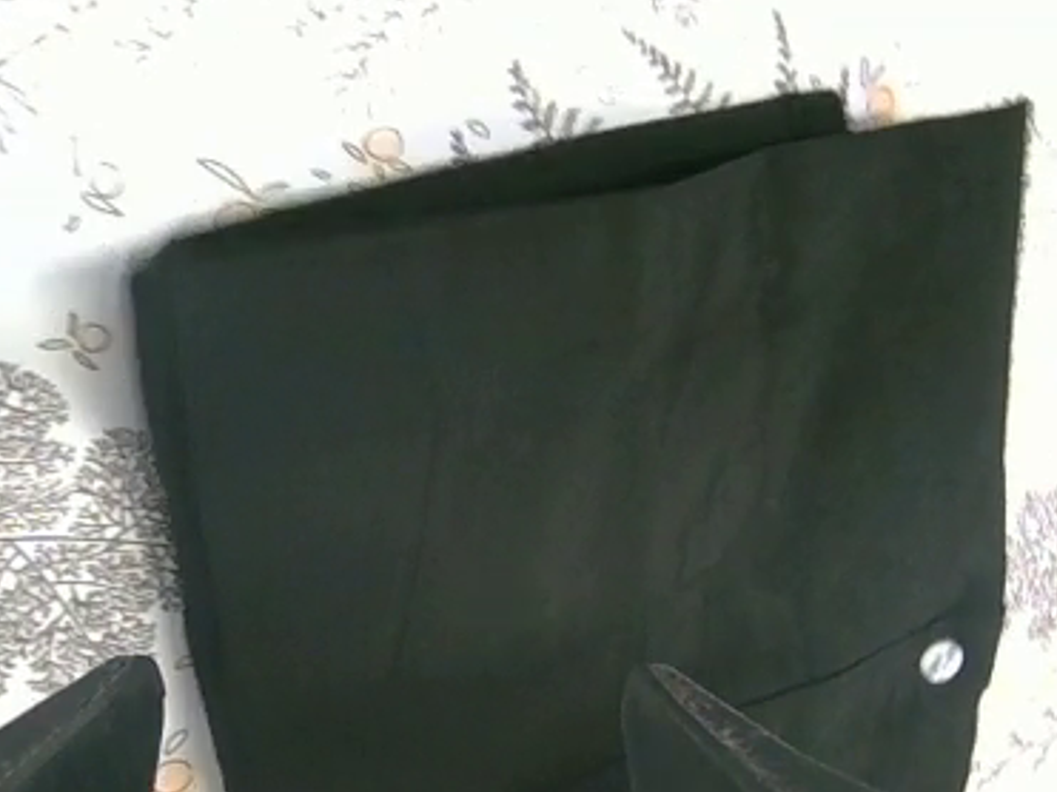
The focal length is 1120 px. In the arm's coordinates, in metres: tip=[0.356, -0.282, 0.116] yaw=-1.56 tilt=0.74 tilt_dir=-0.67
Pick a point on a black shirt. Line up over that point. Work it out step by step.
Black shirt: at (594, 428)
Going straight down, the gripper lands at: (164, 509)
Error right in the image ≈ 0.099 m
Error up in the image ≈ 0.008 m
Image right, in the arm's axes = (cos(yaw), sin(yaw)) = (cos(-1.56), sin(-1.56)) = (0.011, -1.000)
Image up, in the arm's axes = (-sin(yaw), cos(yaw)) = (1.000, 0.011)
Move = error right × image right + error up × image up = 0.099 × (0.011, -1.000) + 0.008 × (1.000, 0.011) = (0.009, -0.099) m
Goal = tip + move = (0.356, -0.282) + (0.009, -0.099) = (0.365, -0.381) m
Distance to move = √(0.009² + (-0.099)²) = 0.099 m
Lined up to begin with (within 0.02 m)? 0.099 ≥ 0.02, so no
